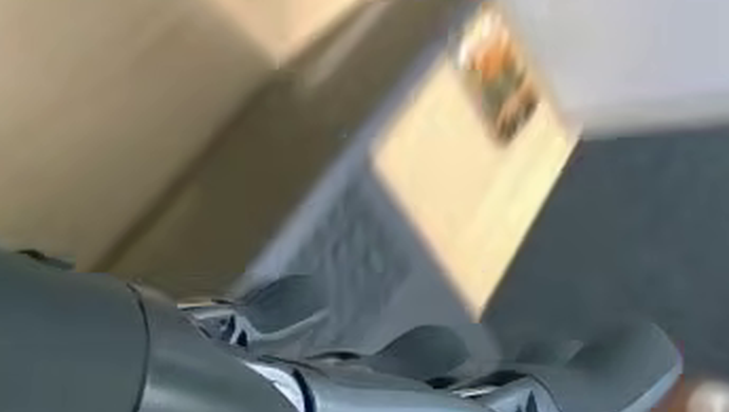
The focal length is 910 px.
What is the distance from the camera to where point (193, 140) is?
1.578ft

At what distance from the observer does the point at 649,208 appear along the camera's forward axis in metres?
2.20

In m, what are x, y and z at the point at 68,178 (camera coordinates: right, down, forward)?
(-0.138, -0.014, 0.438)

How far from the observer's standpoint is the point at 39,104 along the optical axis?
0.43 meters

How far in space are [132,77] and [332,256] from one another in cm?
15.1

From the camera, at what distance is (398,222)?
56.0cm

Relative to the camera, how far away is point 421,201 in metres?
0.60

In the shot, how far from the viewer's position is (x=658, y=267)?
2230mm

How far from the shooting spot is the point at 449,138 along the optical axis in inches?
24.30

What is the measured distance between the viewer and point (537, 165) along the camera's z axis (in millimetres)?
682

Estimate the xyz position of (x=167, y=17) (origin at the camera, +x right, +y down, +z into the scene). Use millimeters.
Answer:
(-101, -98, 472)

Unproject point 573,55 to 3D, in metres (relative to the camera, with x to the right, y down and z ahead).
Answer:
(0.152, -0.109, 0.646)

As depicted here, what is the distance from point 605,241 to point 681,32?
1552mm

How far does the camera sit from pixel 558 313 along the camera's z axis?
6.494ft
